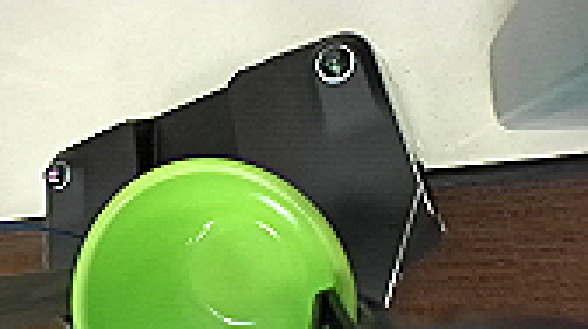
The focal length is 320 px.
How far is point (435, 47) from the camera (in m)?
0.653
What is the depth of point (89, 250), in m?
0.150
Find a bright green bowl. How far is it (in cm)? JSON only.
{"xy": [211, 253], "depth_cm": 17.3}
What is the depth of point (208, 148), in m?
0.530
